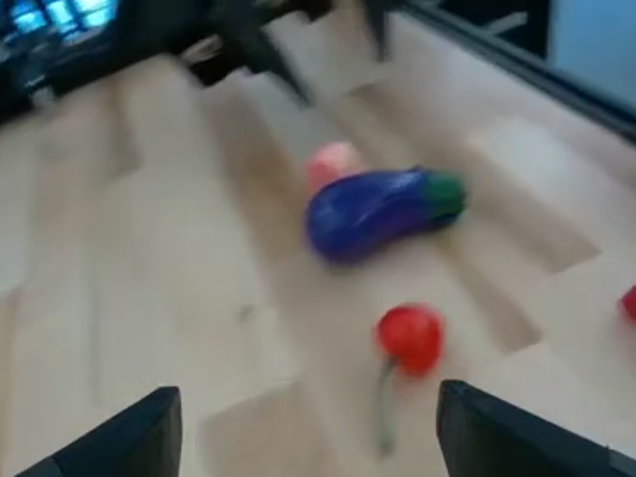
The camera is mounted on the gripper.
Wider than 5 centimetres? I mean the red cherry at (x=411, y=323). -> No.
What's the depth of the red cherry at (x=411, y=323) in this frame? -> Looks like 8.0 inches.
